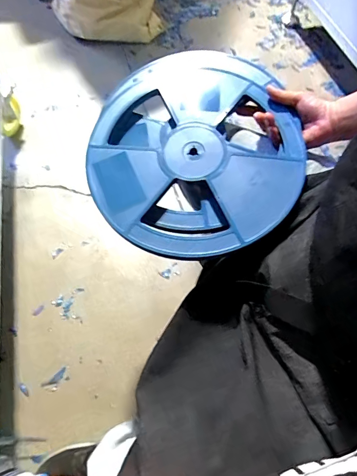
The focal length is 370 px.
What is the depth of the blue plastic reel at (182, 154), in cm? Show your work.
Edge pixels: (85, 154), (307, 154)
Physical size: about 33.3 cm
Size in the image = 307 - 85 = 222 px
Depth = focal length * physical size / size in the image = 370 * 33.3 / 222 = 55.5 cm
